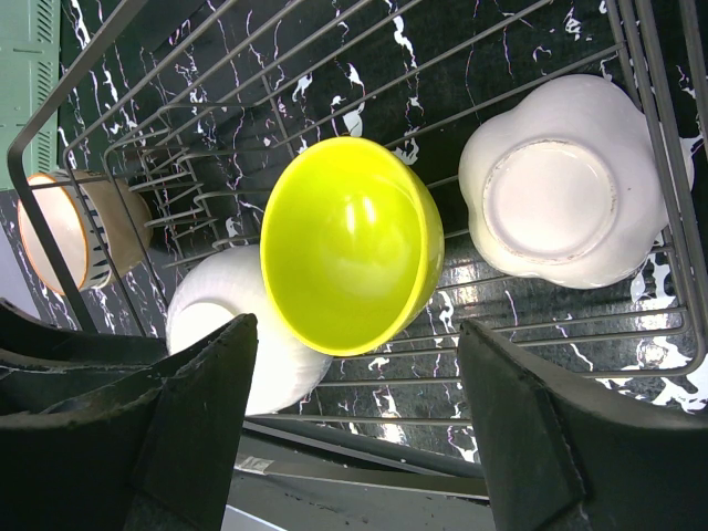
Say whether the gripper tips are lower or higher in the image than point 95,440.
Higher
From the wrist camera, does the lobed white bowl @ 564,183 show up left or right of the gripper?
Right
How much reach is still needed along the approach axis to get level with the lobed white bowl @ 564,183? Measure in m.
About 0.055 metres
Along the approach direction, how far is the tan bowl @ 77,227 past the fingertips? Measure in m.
About 0.188 metres
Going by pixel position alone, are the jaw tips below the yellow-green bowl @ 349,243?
Yes
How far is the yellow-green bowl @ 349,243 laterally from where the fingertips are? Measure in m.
0.003 metres left
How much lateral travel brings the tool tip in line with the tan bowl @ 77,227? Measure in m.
0.240 metres left
